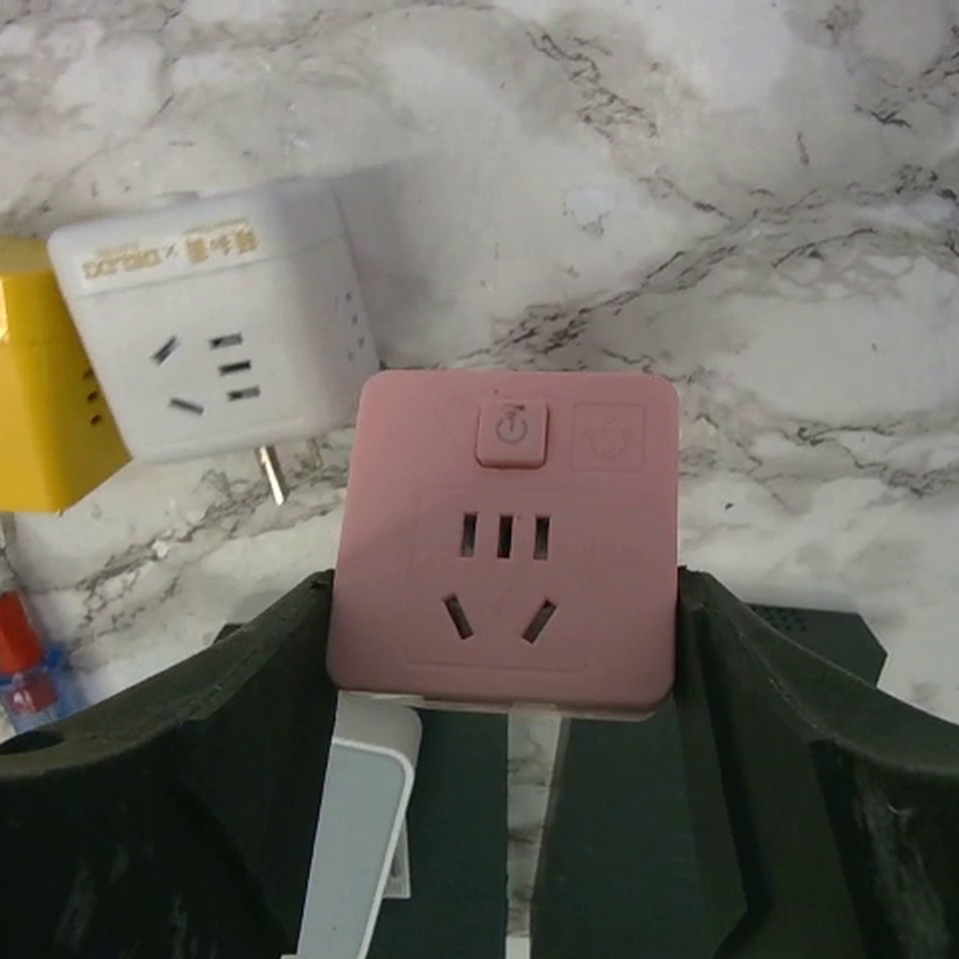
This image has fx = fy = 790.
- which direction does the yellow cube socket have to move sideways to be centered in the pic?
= right
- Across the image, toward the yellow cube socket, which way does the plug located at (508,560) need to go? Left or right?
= left
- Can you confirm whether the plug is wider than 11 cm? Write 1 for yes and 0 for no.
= 0
